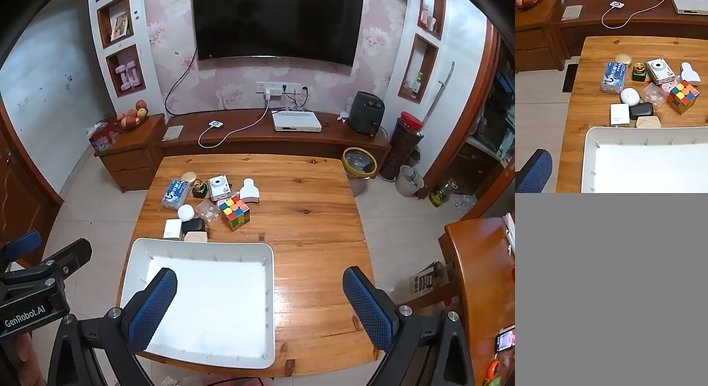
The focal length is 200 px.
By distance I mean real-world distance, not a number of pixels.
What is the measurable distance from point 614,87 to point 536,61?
1065 millimetres

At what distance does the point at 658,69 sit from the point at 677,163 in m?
0.25

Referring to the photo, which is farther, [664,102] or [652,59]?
[652,59]

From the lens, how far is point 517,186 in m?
0.08

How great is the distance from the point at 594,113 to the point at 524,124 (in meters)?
0.91

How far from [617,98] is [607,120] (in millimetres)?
69

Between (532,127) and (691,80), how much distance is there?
104.4 centimetres

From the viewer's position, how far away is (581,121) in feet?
1.59

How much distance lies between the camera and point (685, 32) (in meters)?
1.21

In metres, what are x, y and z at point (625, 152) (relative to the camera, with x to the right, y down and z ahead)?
(0.031, 0.127, 0.431)

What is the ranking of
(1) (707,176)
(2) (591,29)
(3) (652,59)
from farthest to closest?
1. (2) (591,29)
2. (3) (652,59)
3. (1) (707,176)

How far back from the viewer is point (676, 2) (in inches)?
45.51

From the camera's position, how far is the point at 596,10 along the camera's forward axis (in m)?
1.23

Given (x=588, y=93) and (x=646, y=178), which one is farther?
(x=588, y=93)

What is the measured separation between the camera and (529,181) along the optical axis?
8.5 cm

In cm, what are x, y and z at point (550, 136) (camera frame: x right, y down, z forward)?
(-38.1, 24.7, 115.4)

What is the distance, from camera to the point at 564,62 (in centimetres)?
144.0

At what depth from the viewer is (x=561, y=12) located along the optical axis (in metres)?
1.25

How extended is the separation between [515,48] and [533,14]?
0.940 ft

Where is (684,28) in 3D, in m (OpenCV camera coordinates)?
(0.480, -0.461, 1.181)

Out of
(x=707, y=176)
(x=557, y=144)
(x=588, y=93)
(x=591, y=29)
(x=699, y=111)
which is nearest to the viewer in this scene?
(x=707, y=176)

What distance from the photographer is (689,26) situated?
116.3 cm

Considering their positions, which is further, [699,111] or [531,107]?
[531,107]
